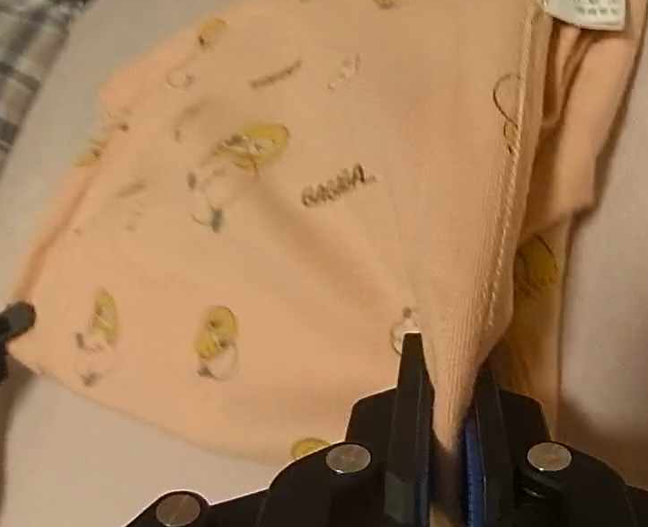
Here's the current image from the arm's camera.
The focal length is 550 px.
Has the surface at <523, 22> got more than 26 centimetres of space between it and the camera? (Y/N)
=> N
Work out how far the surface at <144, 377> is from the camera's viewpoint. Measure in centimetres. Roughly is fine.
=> 19 centimetres
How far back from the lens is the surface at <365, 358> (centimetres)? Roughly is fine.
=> 13 centimetres
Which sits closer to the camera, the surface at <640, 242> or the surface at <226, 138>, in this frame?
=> the surface at <640, 242>
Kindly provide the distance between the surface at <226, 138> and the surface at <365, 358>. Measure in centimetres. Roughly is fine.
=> 10 centimetres
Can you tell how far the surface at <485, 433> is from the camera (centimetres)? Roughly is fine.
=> 8 centimetres
